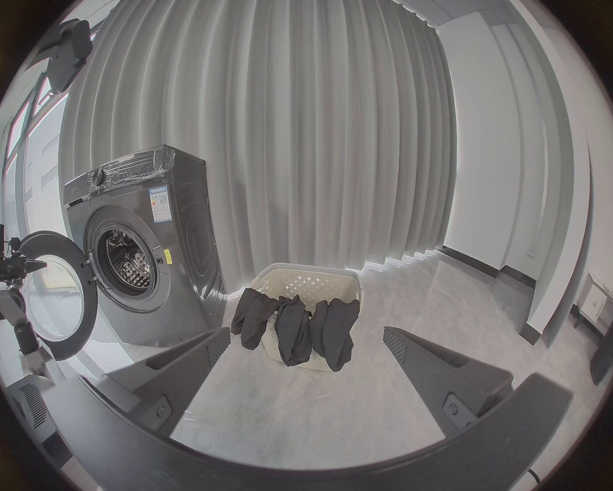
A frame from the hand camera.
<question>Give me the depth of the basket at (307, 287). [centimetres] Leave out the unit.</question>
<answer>72.2</answer>
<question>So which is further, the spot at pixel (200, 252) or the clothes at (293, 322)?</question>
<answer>spot at pixel (200, 252)</answer>
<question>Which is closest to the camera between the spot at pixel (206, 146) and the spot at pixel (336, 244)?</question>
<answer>spot at pixel (206, 146)</answer>
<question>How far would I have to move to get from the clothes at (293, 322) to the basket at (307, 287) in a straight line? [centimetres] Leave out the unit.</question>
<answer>28.2</answer>
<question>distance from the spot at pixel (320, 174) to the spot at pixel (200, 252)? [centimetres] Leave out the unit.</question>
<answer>77.2</answer>
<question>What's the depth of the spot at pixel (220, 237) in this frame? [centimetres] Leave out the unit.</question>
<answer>89.1</answer>
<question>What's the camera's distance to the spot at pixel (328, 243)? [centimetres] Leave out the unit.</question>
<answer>116.6</answer>
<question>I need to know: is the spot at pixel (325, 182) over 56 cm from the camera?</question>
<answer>yes</answer>
